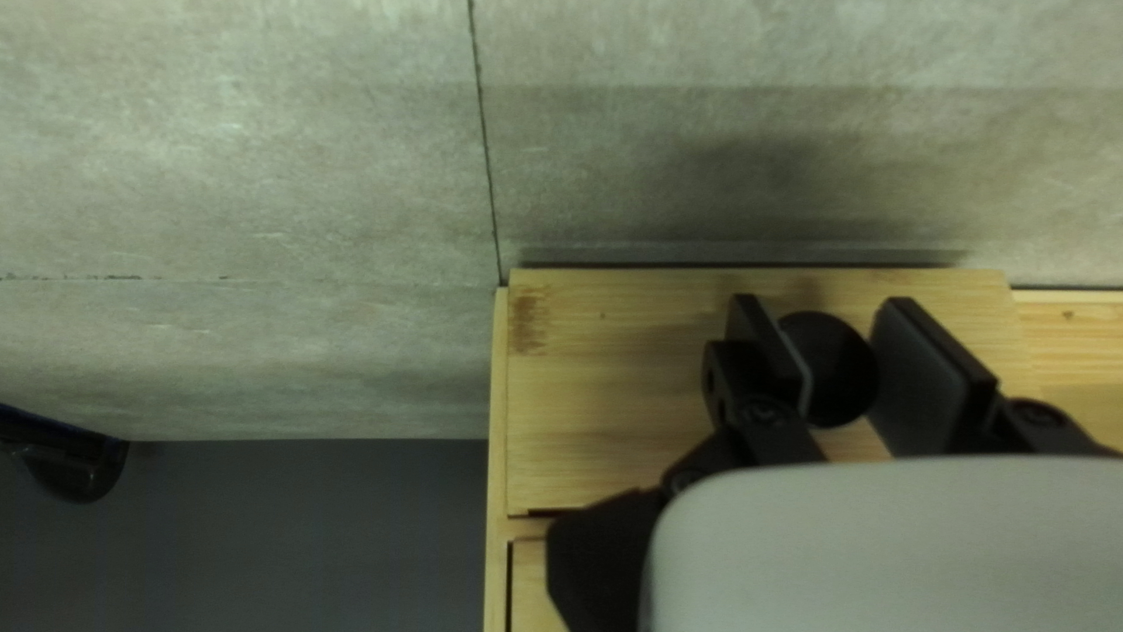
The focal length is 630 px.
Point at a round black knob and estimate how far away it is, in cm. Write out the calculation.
Location: (830, 369)
Endpoints: (818, 312), (850, 421)
Apparent span = √((850 − 818)² + (421 − 312)²) = 114 px
Actual span ≈ 2.9 cm
Distance from the camera = focal length × actual span / apparent span = 630 × 2.9 / 114 = 16.0 cm
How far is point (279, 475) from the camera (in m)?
0.509
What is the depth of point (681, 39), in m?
0.119
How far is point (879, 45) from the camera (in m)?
0.121
